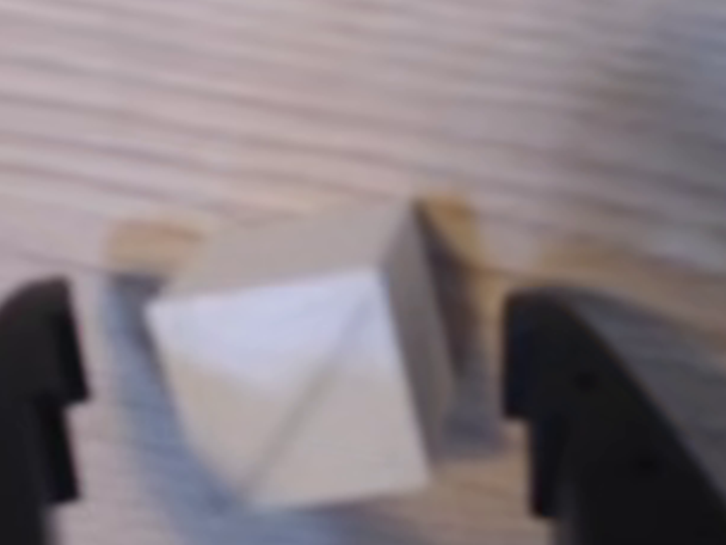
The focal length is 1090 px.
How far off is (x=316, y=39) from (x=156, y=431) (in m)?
0.062

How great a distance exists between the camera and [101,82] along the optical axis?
13.9 cm

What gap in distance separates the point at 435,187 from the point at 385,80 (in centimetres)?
1.5

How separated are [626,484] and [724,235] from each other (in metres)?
0.050

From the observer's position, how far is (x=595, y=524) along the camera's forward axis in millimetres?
92

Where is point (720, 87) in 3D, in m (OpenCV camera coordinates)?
(0.044, -0.023, 0.129)

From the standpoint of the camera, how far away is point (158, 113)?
0.139 metres

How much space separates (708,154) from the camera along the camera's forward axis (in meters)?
0.131

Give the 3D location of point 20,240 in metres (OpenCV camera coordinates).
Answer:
(-0.048, -0.004, 0.148)

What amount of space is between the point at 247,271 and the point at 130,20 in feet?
0.123

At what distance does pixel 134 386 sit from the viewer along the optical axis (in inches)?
6.08

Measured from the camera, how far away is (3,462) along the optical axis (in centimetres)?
9.8

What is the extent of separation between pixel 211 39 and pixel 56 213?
3.3cm

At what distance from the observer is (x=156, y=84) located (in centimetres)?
13.8

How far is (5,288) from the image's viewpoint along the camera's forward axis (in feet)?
0.499

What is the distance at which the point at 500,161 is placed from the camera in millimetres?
136

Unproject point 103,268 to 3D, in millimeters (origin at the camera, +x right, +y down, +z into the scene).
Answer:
(-36, 0, 148)

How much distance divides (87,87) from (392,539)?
0.255 feet
